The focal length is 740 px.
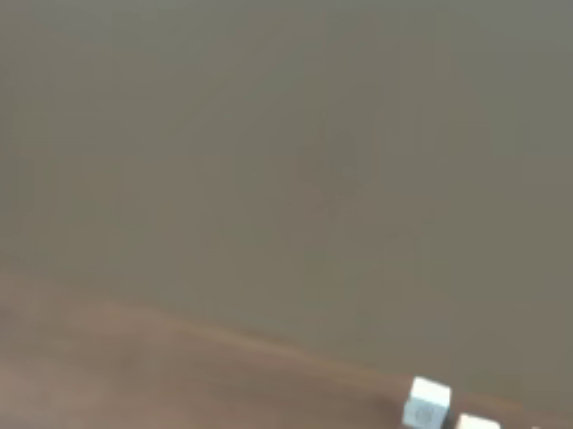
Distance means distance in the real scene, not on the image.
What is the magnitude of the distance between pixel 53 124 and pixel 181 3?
14.8 cm

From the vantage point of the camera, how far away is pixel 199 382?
56.5cm

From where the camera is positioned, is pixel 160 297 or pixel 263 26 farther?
pixel 160 297

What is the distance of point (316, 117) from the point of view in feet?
1.991

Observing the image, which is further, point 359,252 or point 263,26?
point 359,252

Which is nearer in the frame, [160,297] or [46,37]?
[46,37]

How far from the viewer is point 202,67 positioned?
0.605 meters

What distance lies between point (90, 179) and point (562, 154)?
0.392 meters

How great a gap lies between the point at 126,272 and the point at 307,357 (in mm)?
177

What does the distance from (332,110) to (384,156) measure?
0.057m

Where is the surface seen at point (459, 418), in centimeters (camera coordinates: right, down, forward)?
(13.3, 15.7, 55.4)

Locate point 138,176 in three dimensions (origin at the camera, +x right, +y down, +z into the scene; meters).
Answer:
(-0.125, -0.031, 0.635)

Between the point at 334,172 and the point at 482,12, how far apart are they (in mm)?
168

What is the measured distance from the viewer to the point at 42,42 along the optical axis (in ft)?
2.007

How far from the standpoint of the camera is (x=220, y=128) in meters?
0.617

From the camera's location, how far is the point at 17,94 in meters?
0.626

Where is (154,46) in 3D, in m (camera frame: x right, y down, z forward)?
(-0.105, -0.132, 0.604)

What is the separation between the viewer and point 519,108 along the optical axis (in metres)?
0.589

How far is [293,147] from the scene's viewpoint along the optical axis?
61.5cm

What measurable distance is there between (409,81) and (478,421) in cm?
26.9

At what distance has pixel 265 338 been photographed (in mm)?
661
